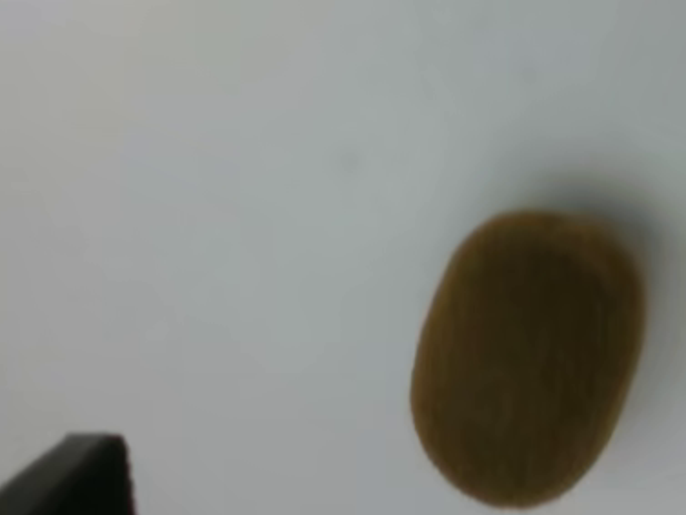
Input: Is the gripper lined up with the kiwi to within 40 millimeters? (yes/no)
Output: no
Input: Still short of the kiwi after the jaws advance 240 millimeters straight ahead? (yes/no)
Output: no
